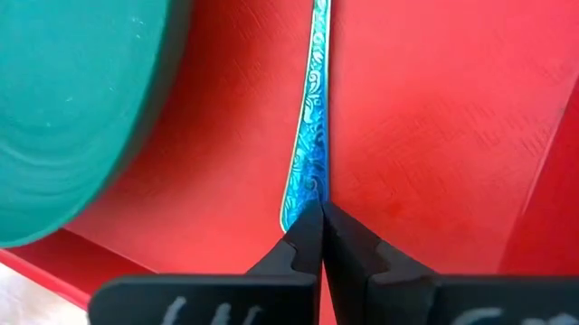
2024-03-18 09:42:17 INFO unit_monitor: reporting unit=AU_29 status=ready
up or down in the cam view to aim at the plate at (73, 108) Up.
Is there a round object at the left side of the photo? Yes, there is a round object at the left.
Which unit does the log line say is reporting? AU_29
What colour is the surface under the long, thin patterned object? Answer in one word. Red
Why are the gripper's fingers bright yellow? They aren't yellow; they're black.
